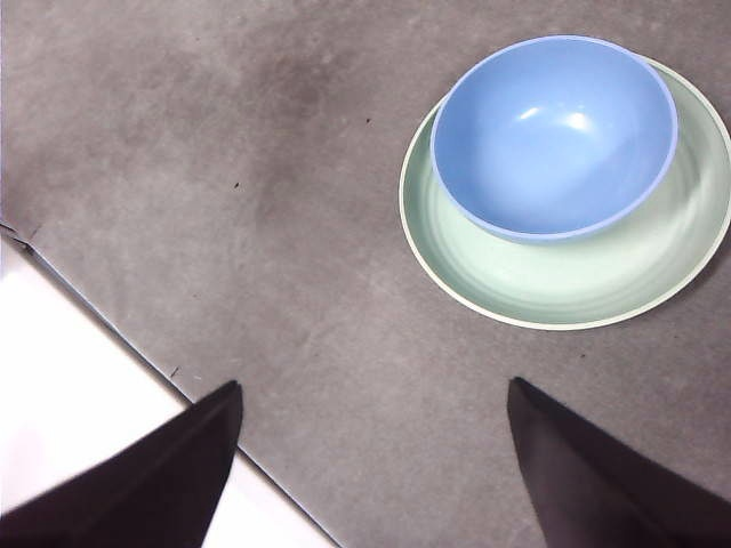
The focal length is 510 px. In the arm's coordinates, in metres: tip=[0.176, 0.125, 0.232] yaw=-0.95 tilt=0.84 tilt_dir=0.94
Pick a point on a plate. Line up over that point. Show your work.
Plate: pixel (548, 291)
Going straight down, the gripper lands at: (491, 460)
Offset right in the picture: about 0.046 m
Offset up in the picture: about 0.100 m
Picture right, in the arm's axes = (cos(yaw), sin(yaw)) = (cos(-0.95), sin(-0.95)) = (0.582, -0.813)
Picture up, in the arm's axes = (-sin(yaw), cos(yaw)) = (0.813, 0.582)
Move = offset right * picture right + offset up * picture up = 0.046 * (0.582, -0.813) + 0.100 * (0.813, 0.582) = (0.108, 0.021) m
Target = tip + move = (0.176, 0.125) + (0.108, 0.021) = (0.284, 0.146) m
Length of the move = sqrt(0.108^2 + 0.021^2) = 0.110 m
Already lined up (within 0.02 m)? 0.110 >= 0.02, so no
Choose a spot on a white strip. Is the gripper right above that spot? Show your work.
White strip: pixel (69, 355)
Going straight down, the gripper lands at: (491, 460)
Offset right in the picture: about -0.333 m
Offset up in the picture: about 0.086 m
Picture right, in the arm's axes = (cos(yaw), sin(yaw)) = (cos(-0.95), sin(-0.95)) = (0.582, -0.813)
Picture up, in the arm's axes = (-sin(yaw), cos(yaw)) = (0.813, 0.582)
Move = offset right * picture right + offset up * picture up = -0.333 * (0.582, -0.813) + 0.086 * (0.813, 0.582) = (-0.124, 0.321) m
Target = tip + move = (0.176, 0.125) + (-0.124, 0.321) = (0.052, 0.446) m
Length of the move = sqrt((-0.124)^2 + 0.321^2) = 0.344 m
Lined up (within 0.02 m)? 0.344 >= 0.02, so no
